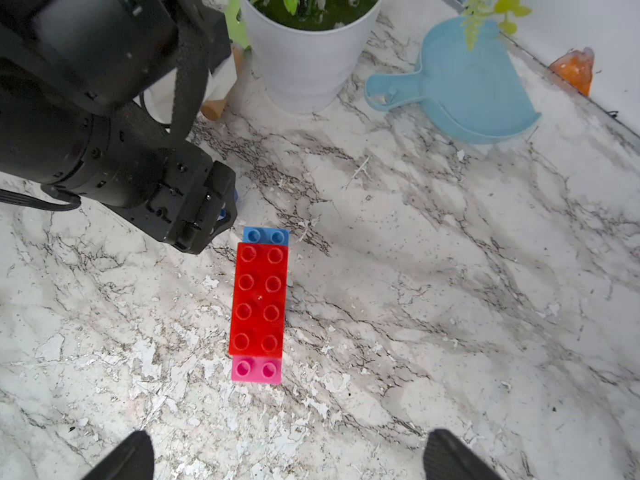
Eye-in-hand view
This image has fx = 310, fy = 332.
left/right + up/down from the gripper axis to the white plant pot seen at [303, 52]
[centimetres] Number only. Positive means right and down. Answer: (1.6, -12.6)
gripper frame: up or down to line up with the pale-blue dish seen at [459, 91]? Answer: up
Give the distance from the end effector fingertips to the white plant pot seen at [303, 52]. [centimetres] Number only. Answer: 27.1
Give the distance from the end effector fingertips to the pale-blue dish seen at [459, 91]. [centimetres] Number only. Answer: 40.5
